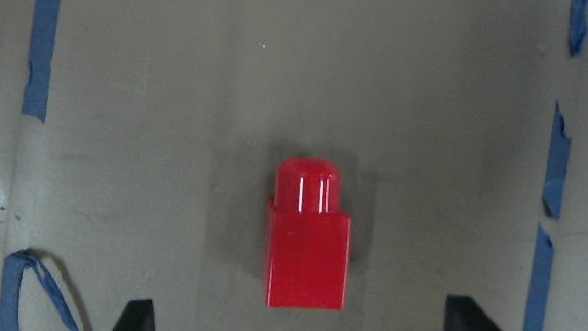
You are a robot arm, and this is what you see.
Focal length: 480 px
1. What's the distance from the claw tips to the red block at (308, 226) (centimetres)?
Roughly 2.8 cm
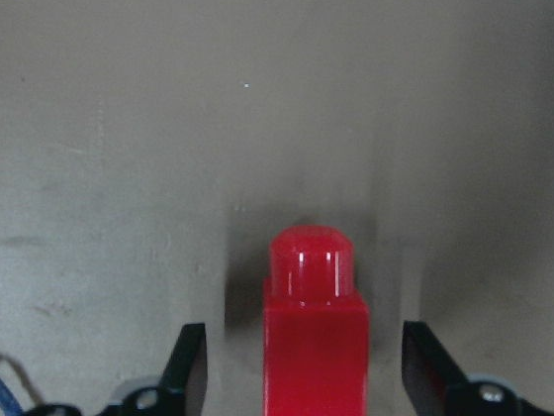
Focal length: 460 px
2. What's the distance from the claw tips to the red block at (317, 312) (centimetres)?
Roughly 3.0 cm
